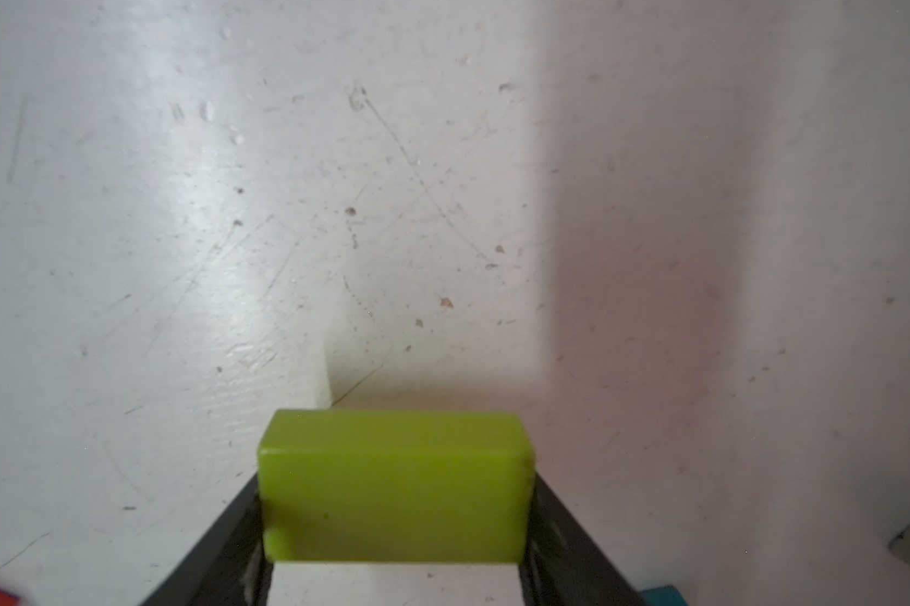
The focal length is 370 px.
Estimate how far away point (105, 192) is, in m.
0.09
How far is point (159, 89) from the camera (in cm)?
8.7
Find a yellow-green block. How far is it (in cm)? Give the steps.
Pixel: (382, 487)
Endpoints: (259, 485), (532, 487)
Size in the image = sqrt((532 - 259)^2 + (487 - 485)^2) = 273 px
Actual size: about 6.0 cm
Distance = focal length * actual size / size in the image = 370 * 6.0 / 273 = 8.1 cm
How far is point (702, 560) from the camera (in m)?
0.14
